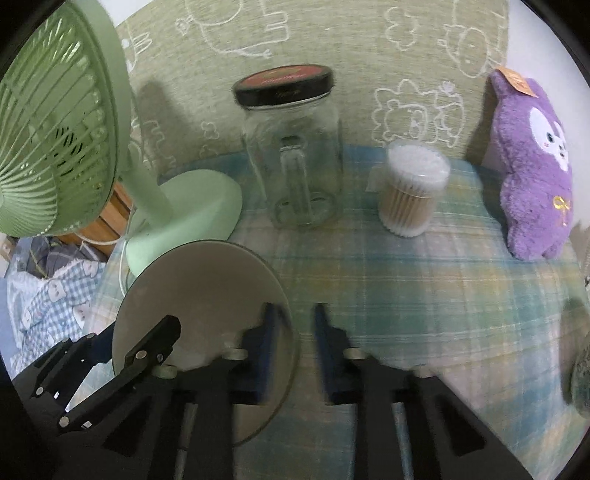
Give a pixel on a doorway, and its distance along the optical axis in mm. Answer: Not in this picture.
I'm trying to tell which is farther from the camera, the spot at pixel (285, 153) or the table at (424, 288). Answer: The table at (424, 288).
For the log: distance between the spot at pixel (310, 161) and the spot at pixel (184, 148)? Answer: 259 millimeters.
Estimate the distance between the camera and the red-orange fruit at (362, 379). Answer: Not found.
